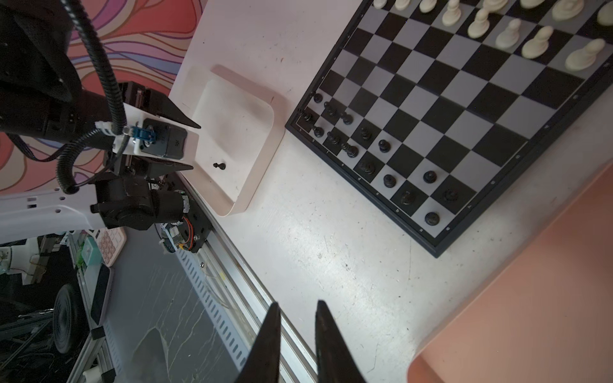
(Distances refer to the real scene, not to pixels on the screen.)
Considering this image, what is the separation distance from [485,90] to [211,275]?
1.520 feet

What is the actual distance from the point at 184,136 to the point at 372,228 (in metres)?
0.236

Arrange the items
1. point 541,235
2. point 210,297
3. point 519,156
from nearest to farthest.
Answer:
1. point 541,235
2. point 519,156
3. point 210,297

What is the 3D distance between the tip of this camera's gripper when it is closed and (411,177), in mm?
198

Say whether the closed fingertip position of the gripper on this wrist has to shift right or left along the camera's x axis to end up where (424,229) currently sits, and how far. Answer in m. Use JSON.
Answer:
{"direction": "right", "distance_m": 0.134}

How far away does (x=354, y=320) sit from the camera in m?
0.268

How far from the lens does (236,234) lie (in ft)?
1.269

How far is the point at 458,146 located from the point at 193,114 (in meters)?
0.496

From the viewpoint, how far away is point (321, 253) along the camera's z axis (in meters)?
0.300

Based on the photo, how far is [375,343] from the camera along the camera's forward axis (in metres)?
0.254

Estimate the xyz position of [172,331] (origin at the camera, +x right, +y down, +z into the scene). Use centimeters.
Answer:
(-25.6, 27.4, 44.8)

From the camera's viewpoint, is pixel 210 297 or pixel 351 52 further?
pixel 210 297

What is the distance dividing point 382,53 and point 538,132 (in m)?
0.170

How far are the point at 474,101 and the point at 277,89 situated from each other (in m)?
0.272

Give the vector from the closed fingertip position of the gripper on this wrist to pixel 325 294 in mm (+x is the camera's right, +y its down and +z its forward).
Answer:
(41, 80, 197)

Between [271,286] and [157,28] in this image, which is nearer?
[271,286]

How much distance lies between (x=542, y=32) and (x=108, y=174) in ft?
1.788

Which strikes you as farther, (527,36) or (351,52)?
(351,52)

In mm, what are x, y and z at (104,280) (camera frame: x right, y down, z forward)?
(-547, 240, 613)

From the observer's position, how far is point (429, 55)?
0.234 metres

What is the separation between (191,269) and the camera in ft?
1.442

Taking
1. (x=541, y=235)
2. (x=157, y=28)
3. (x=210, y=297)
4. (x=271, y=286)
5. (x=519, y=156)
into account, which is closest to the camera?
(x=541, y=235)

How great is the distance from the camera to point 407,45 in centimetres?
24.7

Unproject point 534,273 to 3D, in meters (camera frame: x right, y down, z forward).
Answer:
(0.213, 0.068, 0.191)

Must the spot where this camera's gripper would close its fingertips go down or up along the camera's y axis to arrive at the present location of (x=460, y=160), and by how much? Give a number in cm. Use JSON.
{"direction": "up", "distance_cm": 7.9}

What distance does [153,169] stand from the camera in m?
0.275

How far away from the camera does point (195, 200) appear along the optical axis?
457 mm
